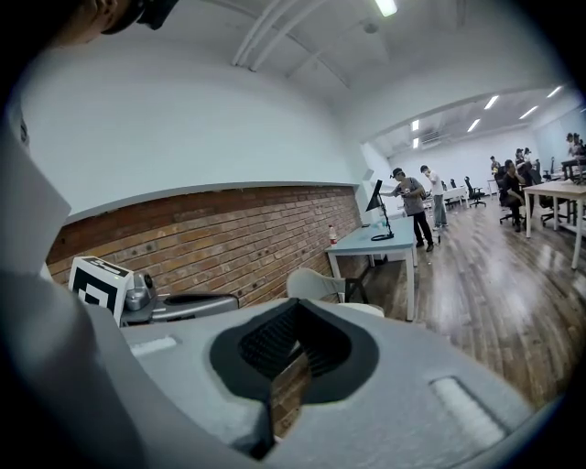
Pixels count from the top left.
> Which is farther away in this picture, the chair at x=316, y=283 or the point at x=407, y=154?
My answer is the point at x=407, y=154.
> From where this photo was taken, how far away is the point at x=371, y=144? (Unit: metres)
I'd estimate 3.628 metres.
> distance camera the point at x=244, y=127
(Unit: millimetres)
Roughly 821 millimetres from the viewpoint.
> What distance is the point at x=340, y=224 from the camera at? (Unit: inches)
Somewhere near 66.7 inches.
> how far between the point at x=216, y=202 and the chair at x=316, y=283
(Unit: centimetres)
It's about 85.7 centimetres.
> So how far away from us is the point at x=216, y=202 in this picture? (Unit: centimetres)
I'd estimate 76.9 centimetres.
